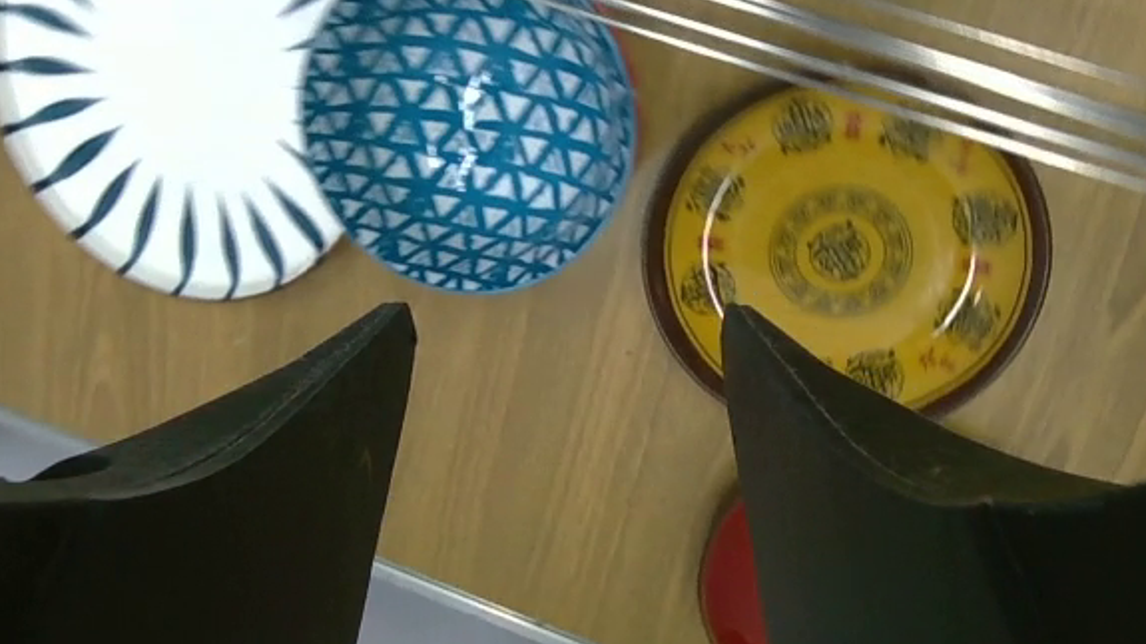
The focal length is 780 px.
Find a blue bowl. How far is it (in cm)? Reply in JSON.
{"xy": [471, 124], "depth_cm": 31.0}
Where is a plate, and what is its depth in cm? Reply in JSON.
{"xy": [148, 14], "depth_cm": 34.8}
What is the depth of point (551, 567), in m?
0.39
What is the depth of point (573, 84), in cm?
29.4
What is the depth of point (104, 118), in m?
0.37
